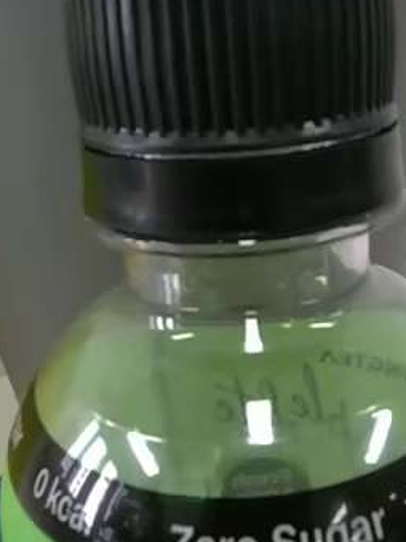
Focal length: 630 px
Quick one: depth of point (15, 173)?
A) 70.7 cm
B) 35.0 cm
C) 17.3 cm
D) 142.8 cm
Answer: C
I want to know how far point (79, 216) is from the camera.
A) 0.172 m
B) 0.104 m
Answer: A
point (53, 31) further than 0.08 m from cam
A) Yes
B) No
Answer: A
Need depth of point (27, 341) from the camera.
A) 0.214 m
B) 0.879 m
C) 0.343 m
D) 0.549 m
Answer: A
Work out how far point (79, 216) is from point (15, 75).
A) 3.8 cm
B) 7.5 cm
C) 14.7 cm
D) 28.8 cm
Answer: A
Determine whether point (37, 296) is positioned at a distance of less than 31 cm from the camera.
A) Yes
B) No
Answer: A
